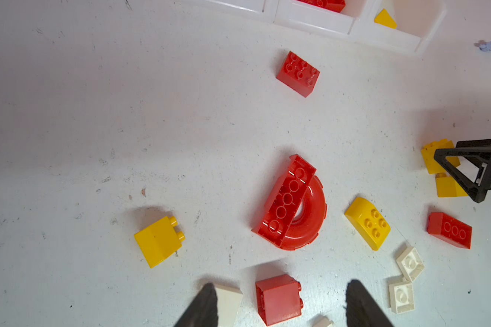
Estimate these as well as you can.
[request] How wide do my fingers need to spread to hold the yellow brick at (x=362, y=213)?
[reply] 3.6 centimeters
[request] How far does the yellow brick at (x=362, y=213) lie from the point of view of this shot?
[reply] 31.8 centimeters
